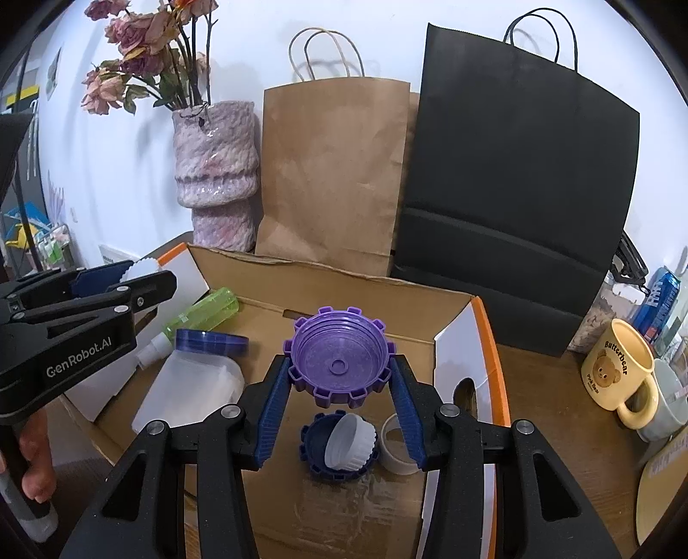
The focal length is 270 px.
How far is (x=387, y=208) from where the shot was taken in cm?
28.7

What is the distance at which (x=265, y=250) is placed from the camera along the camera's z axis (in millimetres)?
374

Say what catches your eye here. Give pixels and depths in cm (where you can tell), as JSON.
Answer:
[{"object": "white cap", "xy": [350, 443], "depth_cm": 13.7}, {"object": "green bottle", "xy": [206, 312], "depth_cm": 24.3}, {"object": "purple notched lid", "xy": [339, 353], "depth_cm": 12.7}, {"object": "white ring", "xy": [397, 445]}, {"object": "dark blue lid", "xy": [314, 447], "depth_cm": 15.5}, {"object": "yellow bear mug", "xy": [618, 370]}]

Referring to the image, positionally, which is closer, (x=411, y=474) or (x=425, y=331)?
(x=411, y=474)

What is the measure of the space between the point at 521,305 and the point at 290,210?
31.0 cm

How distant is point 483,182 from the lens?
20.1cm

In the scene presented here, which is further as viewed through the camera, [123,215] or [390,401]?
[123,215]

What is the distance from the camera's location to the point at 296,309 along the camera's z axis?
284 mm

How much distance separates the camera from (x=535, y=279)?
0.725 feet

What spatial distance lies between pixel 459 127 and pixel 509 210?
9.0 centimetres

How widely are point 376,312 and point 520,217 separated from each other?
17.3cm

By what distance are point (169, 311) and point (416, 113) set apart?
0.353 metres

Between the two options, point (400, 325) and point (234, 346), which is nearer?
point (234, 346)

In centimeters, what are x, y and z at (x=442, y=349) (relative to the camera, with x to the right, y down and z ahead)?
(9.8, 5.5, 23.4)

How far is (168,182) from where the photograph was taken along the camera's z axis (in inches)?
18.20

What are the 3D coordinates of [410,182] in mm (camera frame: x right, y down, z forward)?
(66, -101, 225)

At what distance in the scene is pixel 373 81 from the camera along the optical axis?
0.730ft

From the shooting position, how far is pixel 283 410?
0.312 ft
